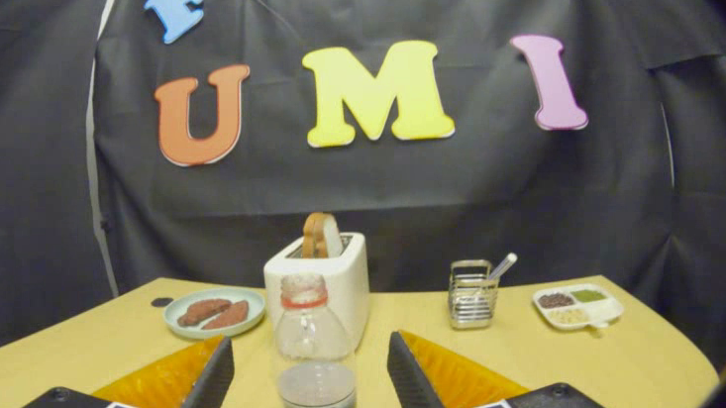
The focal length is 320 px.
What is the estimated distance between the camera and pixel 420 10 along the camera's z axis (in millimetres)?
698

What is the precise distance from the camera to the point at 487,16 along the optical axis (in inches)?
26.23

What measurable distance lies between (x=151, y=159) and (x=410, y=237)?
772 millimetres

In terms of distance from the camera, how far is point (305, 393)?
16.4 centimetres

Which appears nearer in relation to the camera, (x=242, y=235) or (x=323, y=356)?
(x=323, y=356)

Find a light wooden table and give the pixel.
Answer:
[615,361]

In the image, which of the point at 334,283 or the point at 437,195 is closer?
the point at 334,283

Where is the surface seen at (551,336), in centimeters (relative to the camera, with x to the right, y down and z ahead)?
(28.7, 21.2, 38.0)

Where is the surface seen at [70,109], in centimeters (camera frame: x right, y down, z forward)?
(-98.0, -40.2, 73.2)

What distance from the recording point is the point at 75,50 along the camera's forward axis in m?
0.715

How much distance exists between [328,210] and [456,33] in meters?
0.598

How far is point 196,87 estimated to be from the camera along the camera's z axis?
78.4 centimetres

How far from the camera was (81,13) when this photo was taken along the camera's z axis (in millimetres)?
694

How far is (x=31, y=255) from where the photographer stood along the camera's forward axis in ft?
1.882

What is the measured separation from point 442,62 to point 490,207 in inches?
15.45

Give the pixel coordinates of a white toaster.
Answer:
[329,279]

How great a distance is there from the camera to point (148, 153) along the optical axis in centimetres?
81.2

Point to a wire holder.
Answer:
(472, 296)

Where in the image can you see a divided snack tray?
(579,304)

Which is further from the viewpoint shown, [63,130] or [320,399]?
[63,130]

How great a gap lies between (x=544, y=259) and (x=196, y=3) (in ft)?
4.436
